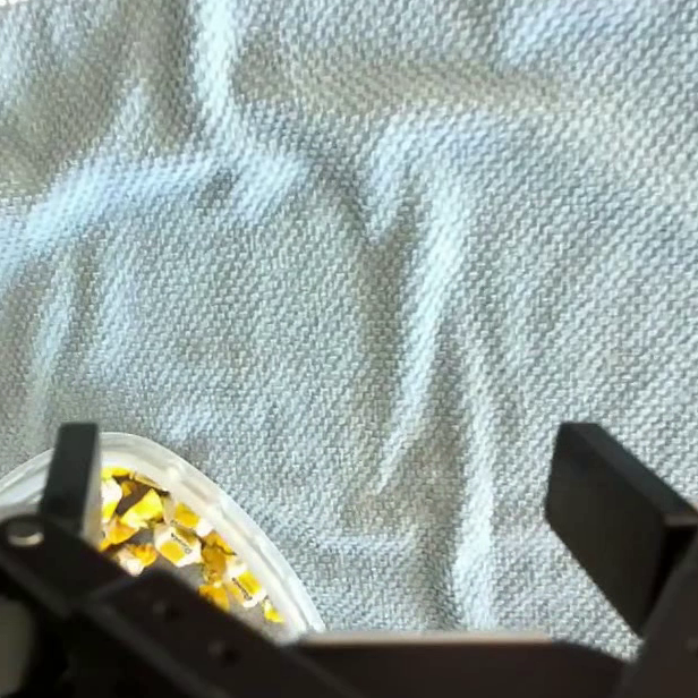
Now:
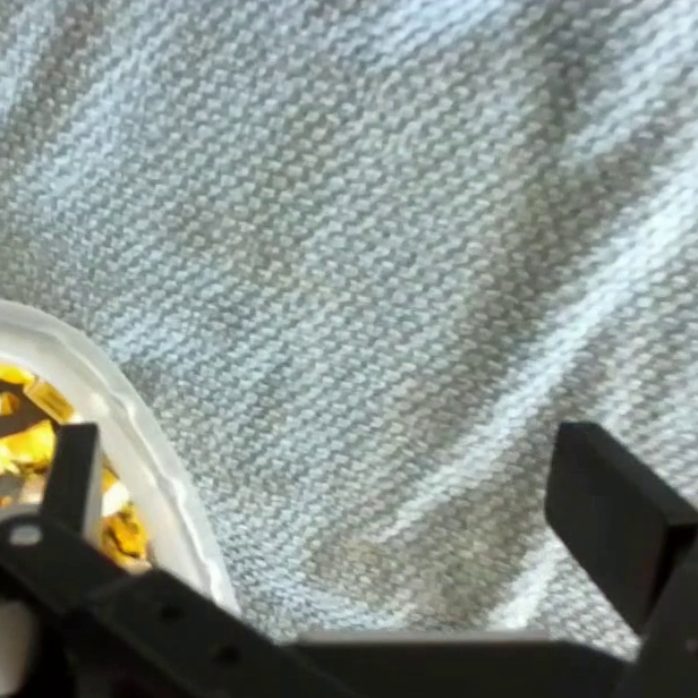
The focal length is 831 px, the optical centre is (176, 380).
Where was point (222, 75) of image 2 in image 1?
[170, 264]
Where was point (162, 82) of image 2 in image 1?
[140, 280]
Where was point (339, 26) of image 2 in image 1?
[219, 216]
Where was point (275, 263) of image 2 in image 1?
[242, 352]
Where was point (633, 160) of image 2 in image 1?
[406, 224]
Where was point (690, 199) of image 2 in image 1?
[451, 230]
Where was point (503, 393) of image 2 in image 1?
[402, 377]
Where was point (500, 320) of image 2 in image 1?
[381, 336]
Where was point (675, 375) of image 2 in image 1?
[500, 328]
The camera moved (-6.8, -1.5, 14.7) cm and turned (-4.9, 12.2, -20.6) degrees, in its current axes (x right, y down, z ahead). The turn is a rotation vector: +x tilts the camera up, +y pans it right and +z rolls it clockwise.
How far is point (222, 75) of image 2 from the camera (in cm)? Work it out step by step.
In image 1: (170, 264)
Lens distortion: small
With the camera's turn undone = (170, 264) rotated by (4.9, -12.2, 20.6) degrees = (49, 162)
Shift in x = 49 − 222 = -173 px
Pixels from centre = 49 − 176 = -127 px
Depth = (focal length × move right − pixels from centre × move ahead) ÷ shift = (831 × (-6.8) − (-127) × 14.7) ÷ (-173) = (-5650.8 − (-1866.9)) ÷ (-173) = -3783.9 ÷ (-173) = 21.9 cm
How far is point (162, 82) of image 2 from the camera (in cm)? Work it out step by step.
In image 1: (140, 280)
Lens distortion: small
With the camera's turn undone = (140, 280) rotated by (4.9, -12.2, 20.6) degrees = (13, 165)
Shift in x = 13 − 162 = -149 px
Pixels from centre = 13 − 176 = -163 px
Depth = (focal length × move right − pixels from centre × move ahead) ÷ shift = (831 × (-6.8) − (-163) × 14.7) ÷ (-149) = (-5650.8 − (-2396.1)) ÷ (-149) = -3254.7 ÷ (-149) = 21.8 cm
